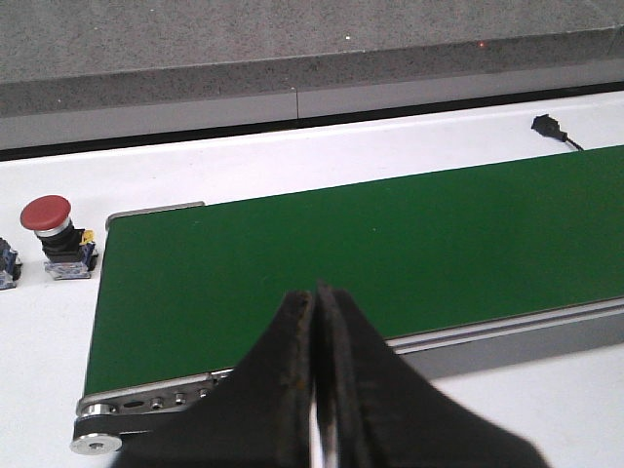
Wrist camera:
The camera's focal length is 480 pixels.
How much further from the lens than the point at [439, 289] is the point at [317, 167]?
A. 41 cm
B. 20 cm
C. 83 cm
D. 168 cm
B.

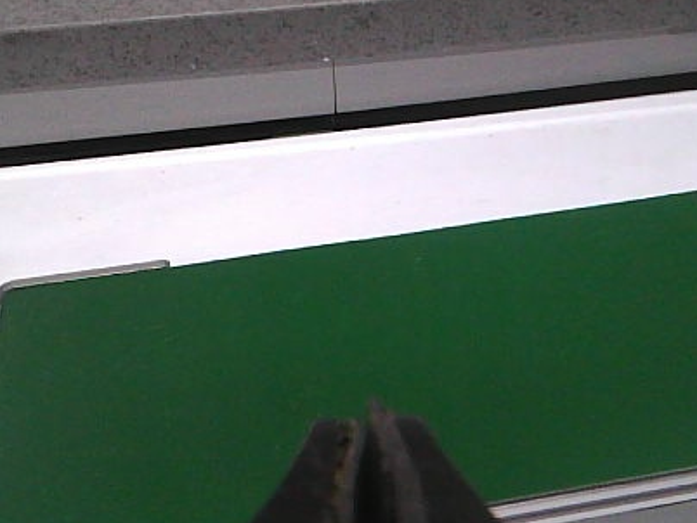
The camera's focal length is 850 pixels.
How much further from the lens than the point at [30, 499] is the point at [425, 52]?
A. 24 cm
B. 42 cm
A.

